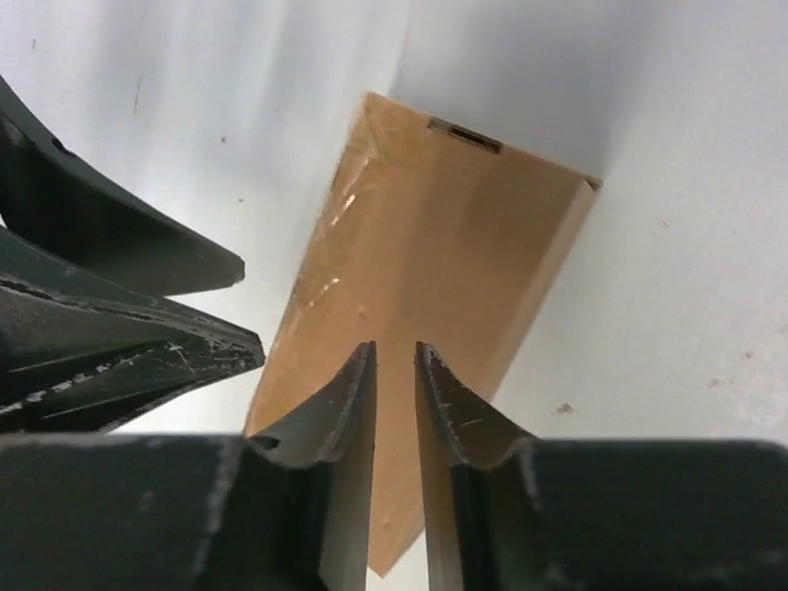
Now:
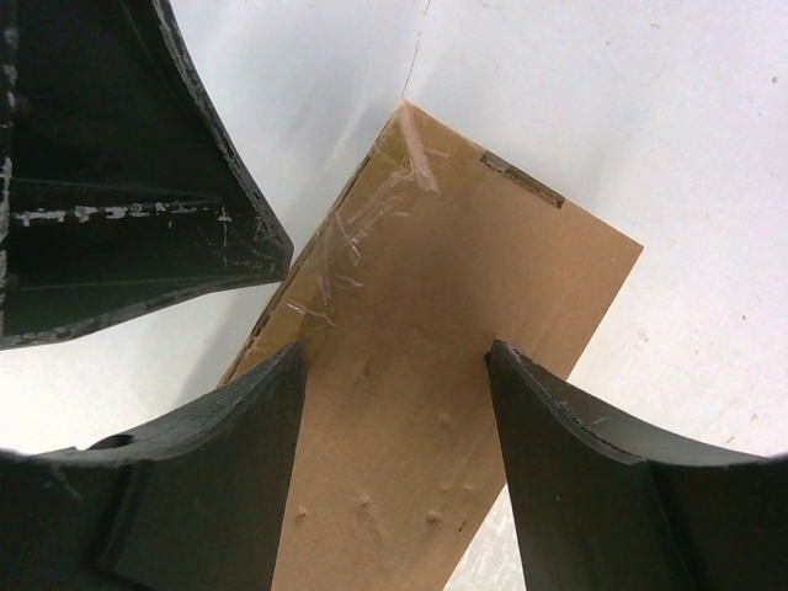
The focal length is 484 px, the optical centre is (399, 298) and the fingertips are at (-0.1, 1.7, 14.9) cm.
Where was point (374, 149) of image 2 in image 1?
[349, 138]
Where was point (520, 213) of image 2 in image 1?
[464, 166]
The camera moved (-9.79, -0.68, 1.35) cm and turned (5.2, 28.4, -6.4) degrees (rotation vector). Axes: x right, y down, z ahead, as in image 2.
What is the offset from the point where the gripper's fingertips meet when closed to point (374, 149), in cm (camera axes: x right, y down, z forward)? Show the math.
Match in image 1: (349, 138)
Lens distortion: small
Without the rotation = (349, 138) rotated by (-5.2, -28.4, 6.4) degrees = (96, 141)
Shift in x = 96 - 374 = -278 px
Pixels from centre = 96 - 399 = -303 px
Depth = (focal length * move right - pixels from centre * move ahead) / shift = (484 * (-9.79) - (-303) * 1.35) / (-278) = (-4738.36 - (-409.05)) / (-278) = -4329.31 / (-278) = 15.6 cm
Right of the camera = (x - centre x) * depth / focal length = (374 - 399) * 15.6 / 484 = -0.8 cm
Down from the camera = (y - centre y) * depth / focal length = (149 - 298) * 15.6 / 484 = -4.8 cm
Offset = (right, down, depth) - fingertips = (-0.8, -4.8, 15.6) - (-0.1, 1.7, 14.9) = (-0.7, -6.5, 0.7) cm
Is that point where the fingertips would close? no
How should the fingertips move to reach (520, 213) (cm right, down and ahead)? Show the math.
Match in image 1: (464, 166)
Lens distortion: small
Without the rotation = (464, 166) rotated by (-5.2, -28.4, 6.4) degrees = (230, 202)
Shift in x = 230 - 520 = -290 px
Pixels from centre = 230 - 399 = -169 px
Depth = (focal length * move right - pixels from centre * move ahead) / shift = (484 * (-9.79) - (-169) * 1.35) / (-290) = (-4738.36 - (-228.15)) / (-290) = -4510.21 / (-290) = 15.6 cm
Right of the camera = (x - centre x) * depth / focal length = (520 - 399) * 15.6 / 484 = 3.9 cm
Down from the camera = (y - centre y) * depth / focal length = (213 - 298) * 15.6 / 484 = -2.7 cm
Offset = (right, down, depth) - fingertips = (3.9, -2.7, 15.6) - (-0.1, 1.7, 14.9) = (4.0, -4.4, 0.7) cm
Is that point where the fingertips would close? no
